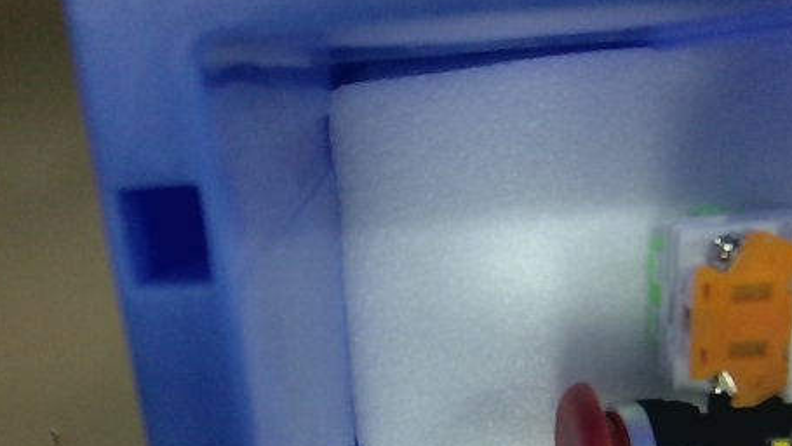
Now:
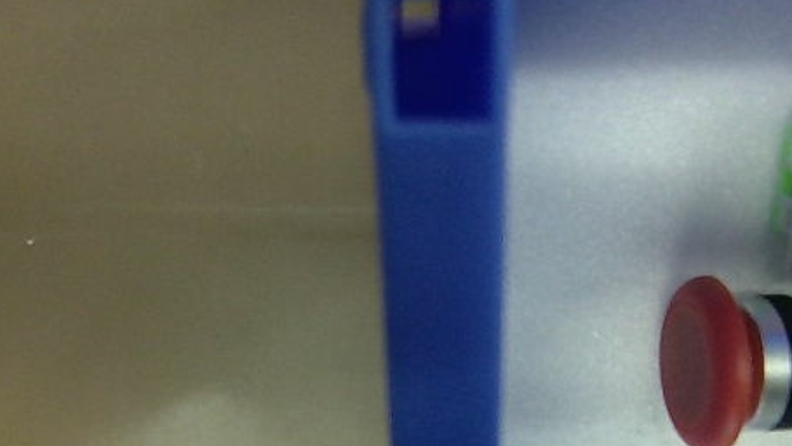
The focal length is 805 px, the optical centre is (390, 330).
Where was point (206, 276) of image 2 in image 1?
out of view
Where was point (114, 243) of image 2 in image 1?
out of view
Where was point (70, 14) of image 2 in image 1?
hidden
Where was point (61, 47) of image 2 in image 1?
hidden
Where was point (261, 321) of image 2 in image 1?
out of view
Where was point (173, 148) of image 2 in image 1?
out of view
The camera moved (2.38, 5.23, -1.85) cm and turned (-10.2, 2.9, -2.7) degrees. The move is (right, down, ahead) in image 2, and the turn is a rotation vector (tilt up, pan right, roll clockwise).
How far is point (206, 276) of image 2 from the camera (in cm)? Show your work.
In image 1: out of view, so can't triangulate
Depth ~ 27.9 cm
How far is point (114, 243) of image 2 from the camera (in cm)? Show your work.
In image 1: out of view, so can't triangulate
Depth ~ 27.3 cm
